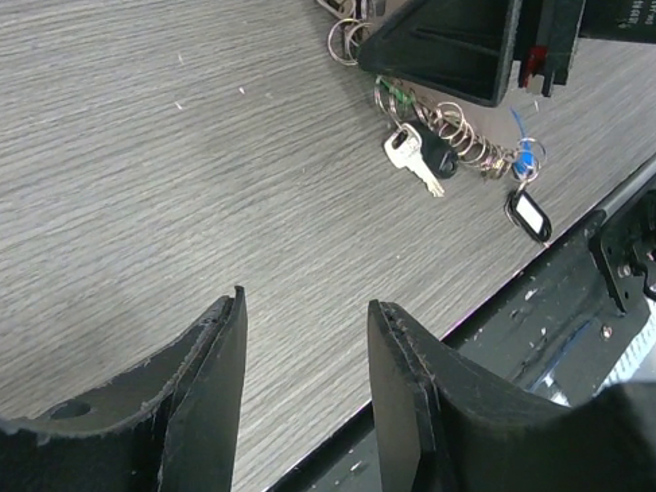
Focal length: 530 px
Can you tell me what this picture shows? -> A robot's or hand-held gripper's dark jaws are over a grey wood-grain surface, with a bunch of keys, metal rings and tags near a black device at the top right.
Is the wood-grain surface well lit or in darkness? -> It is well lit, with fairly even light.
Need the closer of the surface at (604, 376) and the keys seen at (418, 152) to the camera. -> the keys seen at (418, 152)
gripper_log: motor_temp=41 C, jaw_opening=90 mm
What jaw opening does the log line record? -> 90 mm
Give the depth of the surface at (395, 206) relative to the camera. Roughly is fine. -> 31 centimeters
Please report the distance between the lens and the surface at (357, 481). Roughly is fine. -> 27 centimeters
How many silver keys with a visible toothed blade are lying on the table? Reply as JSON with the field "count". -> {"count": 1}
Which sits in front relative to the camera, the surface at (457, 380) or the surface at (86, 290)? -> the surface at (457, 380)
